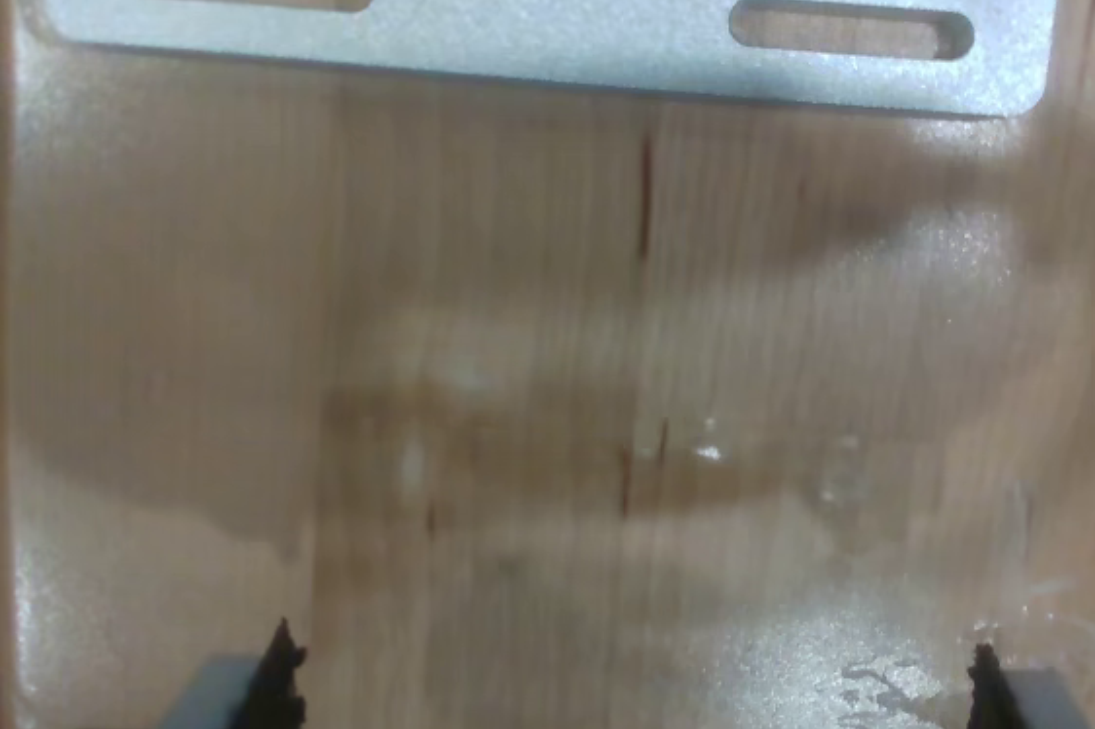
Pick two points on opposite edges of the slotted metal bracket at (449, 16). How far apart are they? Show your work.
True size ~ 12.8 cm
Opposite edges: (49, 16), (1053, 16)
Size in the image = 1053 - 49 = 1004 px
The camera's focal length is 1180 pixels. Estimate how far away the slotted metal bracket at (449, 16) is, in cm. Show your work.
Distance = focal length * true size / size in the image = 1180 * 12.8 / 1004 = 15.0 cm
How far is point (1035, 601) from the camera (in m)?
0.18
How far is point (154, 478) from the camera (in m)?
0.17
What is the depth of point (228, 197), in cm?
16.0
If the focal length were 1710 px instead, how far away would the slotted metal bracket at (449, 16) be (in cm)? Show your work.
Distance = focal length * true size / size in the image = 1710 * 12.8 / 1004 = 21.8 cm
